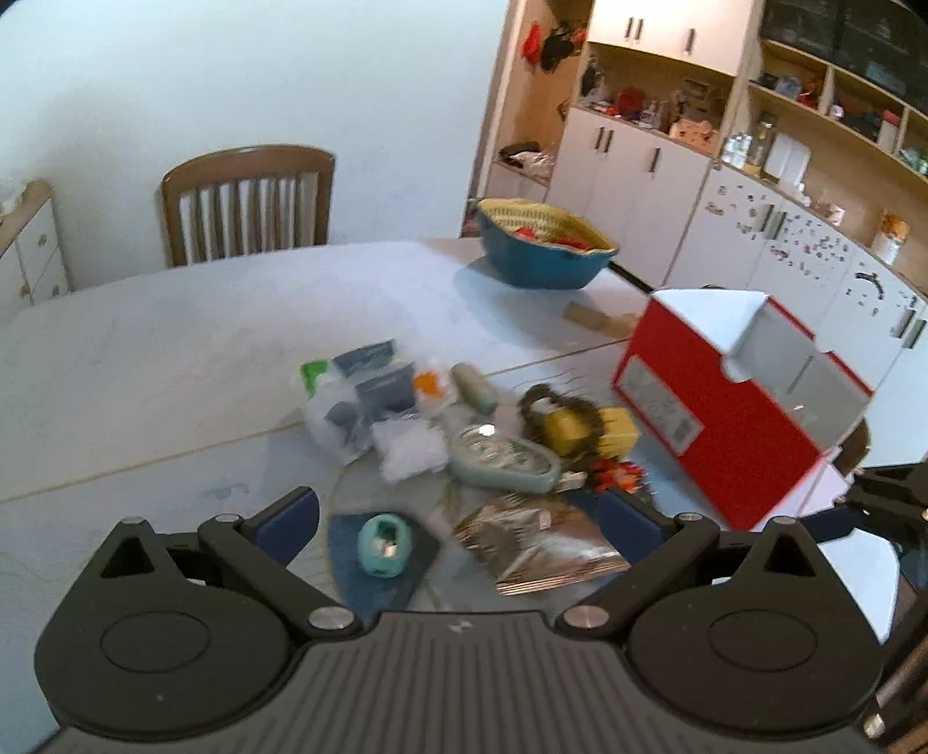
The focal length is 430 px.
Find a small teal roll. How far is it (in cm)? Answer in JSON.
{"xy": [383, 546], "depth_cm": 23.3}
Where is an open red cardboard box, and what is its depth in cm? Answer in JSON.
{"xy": [725, 418], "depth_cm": 30.3}
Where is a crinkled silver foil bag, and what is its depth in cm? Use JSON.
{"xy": [540, 548], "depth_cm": 20.2}
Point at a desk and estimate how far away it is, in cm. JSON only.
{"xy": [174, 360], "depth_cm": 32.6}
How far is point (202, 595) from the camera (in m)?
0.058
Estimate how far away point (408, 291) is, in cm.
48.6
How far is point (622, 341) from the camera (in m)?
0.498
